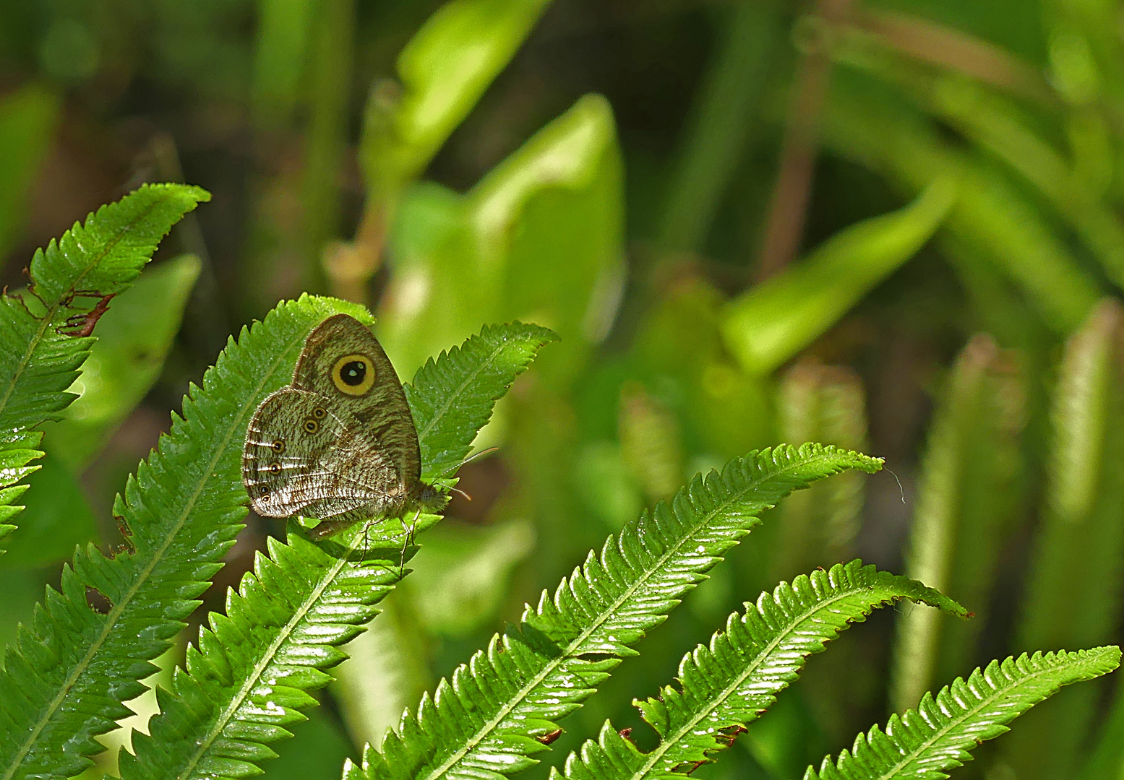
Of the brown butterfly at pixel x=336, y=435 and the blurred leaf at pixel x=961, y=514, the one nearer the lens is the brown butterfly.
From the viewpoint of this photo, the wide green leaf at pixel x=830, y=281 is 267 millimetres away.
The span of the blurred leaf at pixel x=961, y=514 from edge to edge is 14 millimetres.
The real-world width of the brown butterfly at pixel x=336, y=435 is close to 24 millimetres.
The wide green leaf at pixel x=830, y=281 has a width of 11 millimetres.
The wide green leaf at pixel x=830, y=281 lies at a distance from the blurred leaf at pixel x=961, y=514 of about 55 millimetres.
